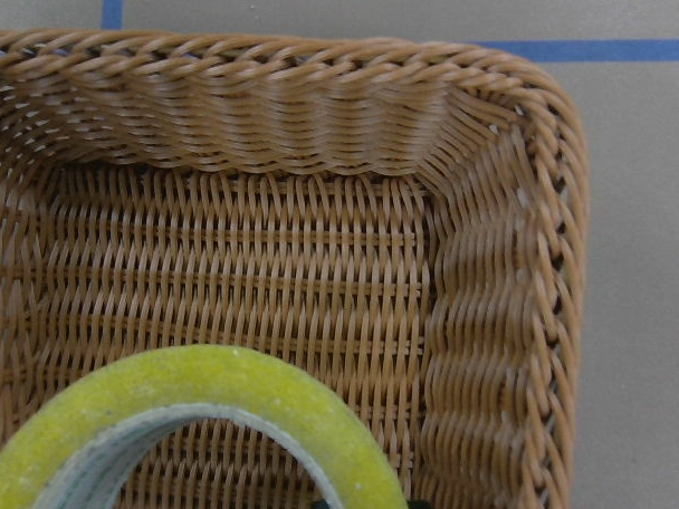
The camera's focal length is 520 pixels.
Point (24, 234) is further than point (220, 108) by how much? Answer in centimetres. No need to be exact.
4 centimeters

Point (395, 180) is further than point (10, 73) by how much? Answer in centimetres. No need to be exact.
5 centimeters

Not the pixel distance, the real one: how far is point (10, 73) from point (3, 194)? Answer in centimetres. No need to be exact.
6 centimeters

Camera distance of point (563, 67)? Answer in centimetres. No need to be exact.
24 centimeters

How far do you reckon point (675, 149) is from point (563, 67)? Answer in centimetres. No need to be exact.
6 centimeters

